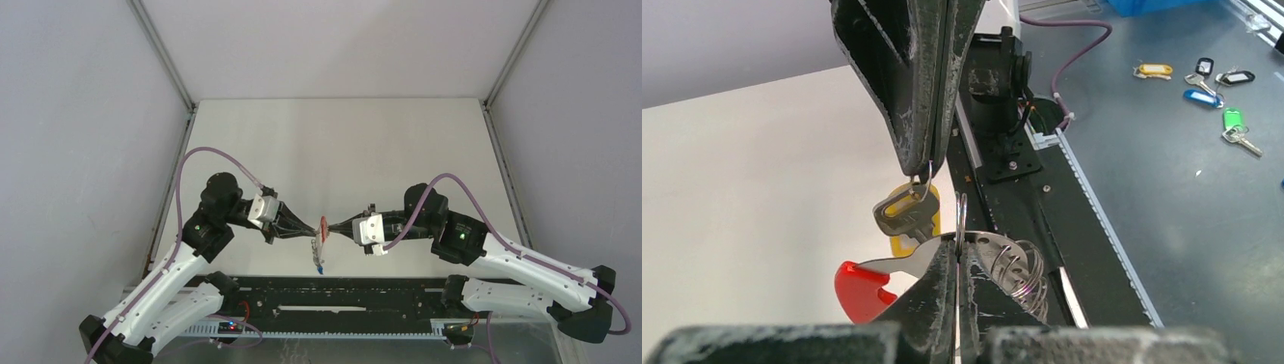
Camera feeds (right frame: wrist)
Prompt: Which of the red tag located at (861, 289) and the point at (1063, 153) is the camera farther from?
Response: The point at (1063, 153)

Prompt: Which of the yellow-headed key located at (907, 211) and the point at (662, 113) is the camera farther from?
Response: The point at (662, 113)

Prompt: Which of the point at (1000, 304) and the point at (1096, 326) is the camera farther from?
Response: The point at (1096, 326)

Prompt: Which of the point at (741, 41) and the point at (650, 299) is the camera farther from?
Response: The point at (741, 41)

Prompt: Kindly provide the distance between the yellow-headed key located at (907, 211) and the point at (650, 299). No need to be exact.
Response: 19 inches

Prompt: Could you work out the distance between the point at (1063, 153) and the red tag located at (861, 289)? No need to be exact.
Response: 17 inches

Prompt: Along the viewing direction, how far away is the point at (654, 291)? No need to be exact.
Response: 19 inches

